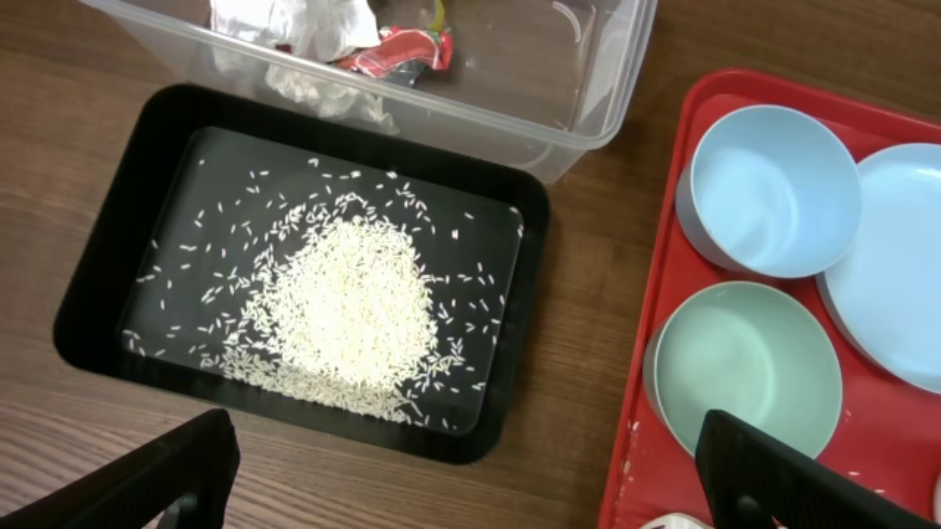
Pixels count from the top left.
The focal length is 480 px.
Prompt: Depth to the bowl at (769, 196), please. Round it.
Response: Maybe 36 cm.

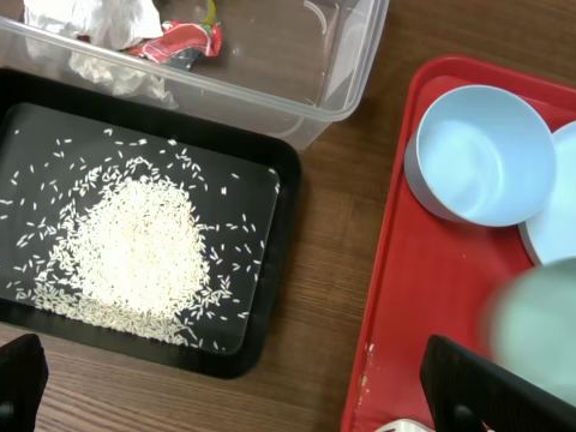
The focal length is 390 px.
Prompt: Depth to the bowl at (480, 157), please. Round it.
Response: Maybe 36 cm.

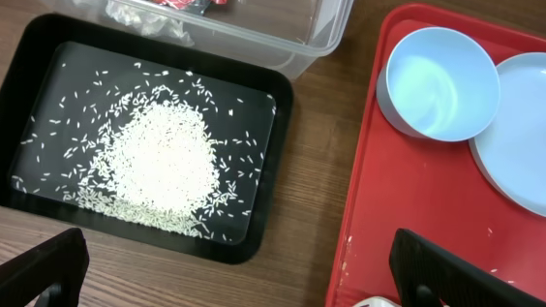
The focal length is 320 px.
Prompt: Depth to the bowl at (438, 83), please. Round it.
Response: Maybe 36 cm.

